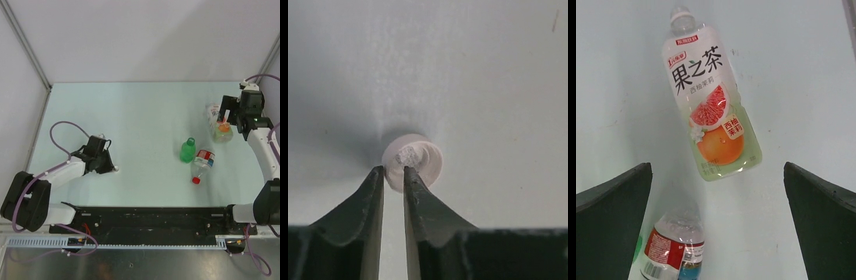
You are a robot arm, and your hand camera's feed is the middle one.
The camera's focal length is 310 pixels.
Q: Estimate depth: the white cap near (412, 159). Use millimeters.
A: 151 mm
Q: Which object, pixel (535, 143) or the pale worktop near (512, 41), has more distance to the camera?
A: pixel (535, 143)
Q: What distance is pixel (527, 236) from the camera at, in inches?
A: 1.4 in
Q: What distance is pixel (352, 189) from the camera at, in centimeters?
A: 15.0 cm
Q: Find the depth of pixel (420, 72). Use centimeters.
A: 13.8 cm
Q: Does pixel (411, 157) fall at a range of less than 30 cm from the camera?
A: yes
